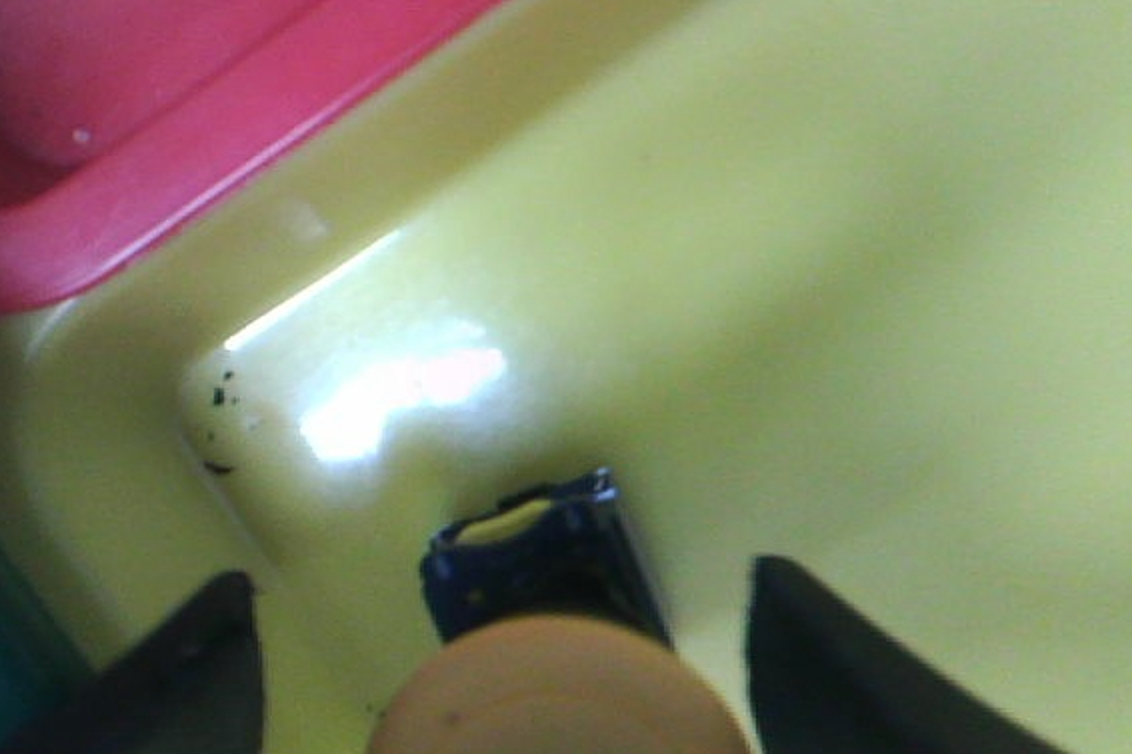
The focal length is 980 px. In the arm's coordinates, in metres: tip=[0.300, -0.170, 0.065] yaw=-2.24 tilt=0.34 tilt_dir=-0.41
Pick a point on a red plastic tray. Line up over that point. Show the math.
Red plastic tray: at (83, 77)
Spot straight below the gripper: (520, 643)
Offset right in the image ≈ -0.075 m
Offset up in the image ≈ 0.082 m
Image right, in the arm's axes = (cos(yaw), sin(yaw)) = (cos(-2.24), sin(-2.24)) = (-0.620, -0.784)
Image up, in the arm's axes = (-sin(yaw), cos(yaw)) = (0.784, -0.620)
Move = offset right × image right + offset up × image up = -0.075 × (-0.620, -0.784) + 0.082 × (0.784, -0.620) = (0.111, 0.008) m
New position = tip + move = (0.300, -0.170) + (0.111, 0.008) = (0.411, -0.162) m
Distance to move = √(0.111² + 0.008²) = 0.111 m
Lined up to begin with (within 0.02 m)? 0.111 ≥ 0.02, so no
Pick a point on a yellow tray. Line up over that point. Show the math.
Yellow tray: at (753, 221)
Spot straight below the gripper: (520, 643)
Offset right in the image ≈ 0.036 m
Offset up in the image ≈ 0.055 m
Image right, in the arm's axes = (cos(yaw), sin(yaw)) = (cos(-2.24), sin(-2.24)) = (-0.620, -0.784)
Image up, in the arm's axes = (-sin(yaw), cos(yaw)) = (0.784, -0.620)
Move = offset right × image right + offset up × image up = 0.036 × (-0.620, -0.784) + 0.055 × (0.784, -0.620) = (0.021, -0.062) m
New position = tip + move = (0.300, -0.170) + (0.021, -0.062) = (0.321, -0.232) m
Distance to move = √(0.021² + (-0.062)²) = 0.065 m
Lined up to begin with (within 0.02 m)? 0.065 ≥ 0.02, so no
